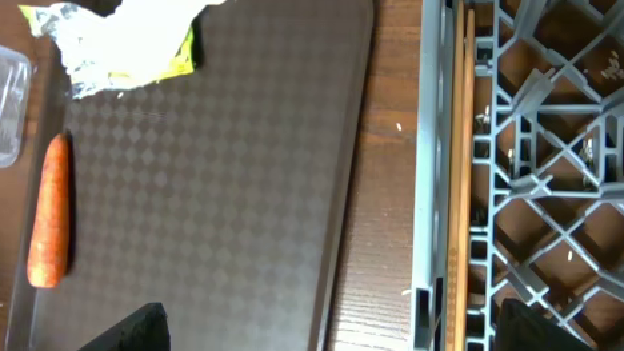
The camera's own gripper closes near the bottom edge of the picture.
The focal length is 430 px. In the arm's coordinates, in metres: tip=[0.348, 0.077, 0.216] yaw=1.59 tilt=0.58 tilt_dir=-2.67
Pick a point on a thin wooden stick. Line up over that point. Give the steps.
Thin wooden stick: pixel (454, 235)
Where the gripper would land: (421, 254)
Gap right in the picture ≈ 0.024 m
Gap up in the picture ≈ 0.016 m
Picture right, in the arm's axes = (cos(yaw), sin(yaw)) = (cos(1.59), sin(1.59)) = (-0.019, 1.000)
Picture up, in the arm's axes = (-sin(yaw), cos(yaw)) = (-1.000, -0.019)
Move = gap right × picture right + gap up × picture up = 0.024 × (-0.019, 1.000) + 0.016 × (-1.000, -0.019) = (-0.016, 0.024) m
Target = tip + move = (0.348, 0.077) + (-0.016, 0.024) = (0.332, 0.101) m
Distance to move = √((-0.016)² + 0.024²) = 0.029 m
Lined up to begin with (within 0.02 m)? 0.029 ≥ 0.02, so no
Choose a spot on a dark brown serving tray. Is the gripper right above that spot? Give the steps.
Dark brown serving tray: pixel (214, 154)
Where the gripper would land: (421, 254)
Gap right in the picture ≈ -0.168 m
Gap up in the picture ≈ 0.079 m
Picture right, in the arm's axes = (cos(yaw), sin(yaw)) = (cos(1.59), sin(1.59)) = (-0.019, 1.000)
Picture up, in the arm's axes = (-sin(yaw), cos(yaw)) = (-1.000, -0.019)
Move = gap right × picture right + gap up × picture up = -0.168 × (-0.019, 1.000) + 0.079 × (-1.000, -0.019) = (-0.076, -0.170) m
Target = tip + move = (0.348, 0.077) + (-0.076, -0.170) = (0.272, -0.093) m
Distance to move = √((-0.076)² + (-0.170)²) = 0.186 m
Lined up (within 0.02 m)? 0.186 ≥ 0.02, so no
